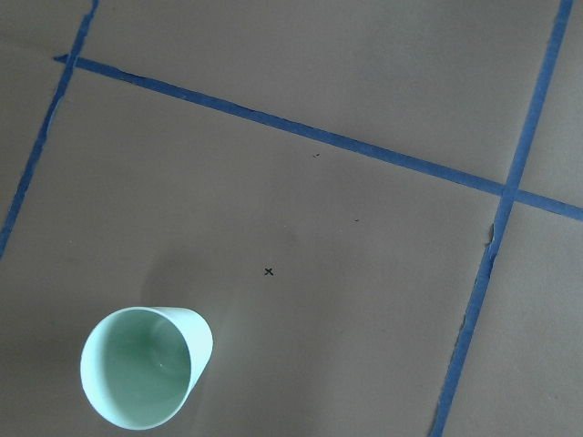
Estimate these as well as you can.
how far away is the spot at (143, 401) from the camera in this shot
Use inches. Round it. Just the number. 12
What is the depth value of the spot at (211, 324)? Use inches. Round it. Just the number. 14
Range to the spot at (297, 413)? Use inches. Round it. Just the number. 13
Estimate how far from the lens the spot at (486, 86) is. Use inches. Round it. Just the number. 14
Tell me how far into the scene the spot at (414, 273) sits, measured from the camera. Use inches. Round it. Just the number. 13
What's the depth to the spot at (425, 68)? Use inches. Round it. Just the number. 14
